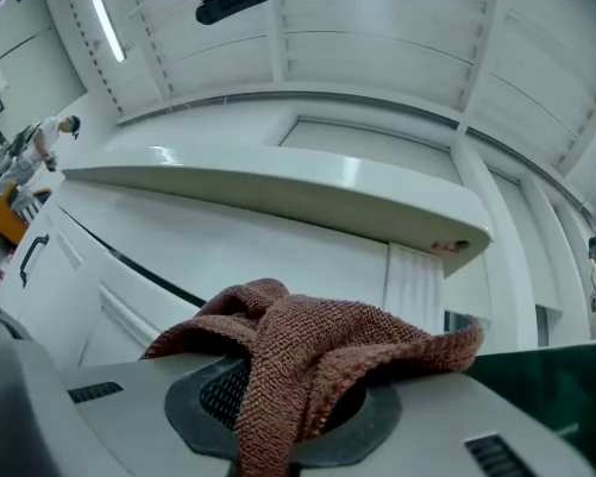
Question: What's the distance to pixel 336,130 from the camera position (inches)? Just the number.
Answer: 61.5

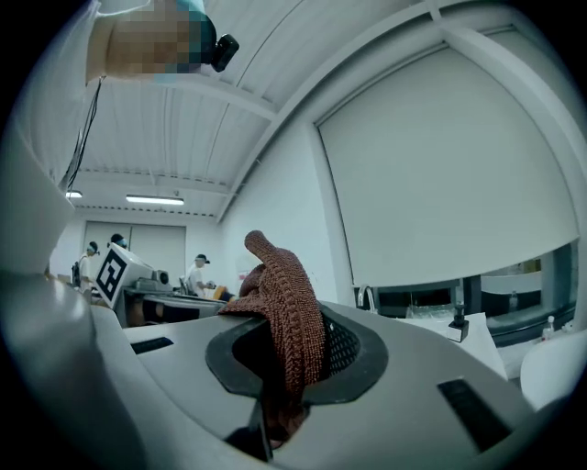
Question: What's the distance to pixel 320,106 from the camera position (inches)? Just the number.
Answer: 41.9

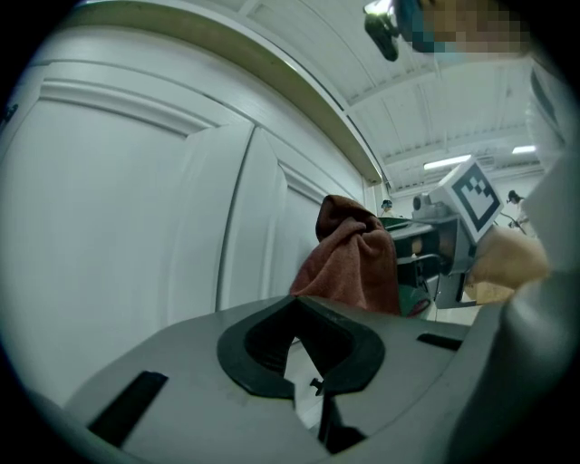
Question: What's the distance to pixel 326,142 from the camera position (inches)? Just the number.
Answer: 8.6

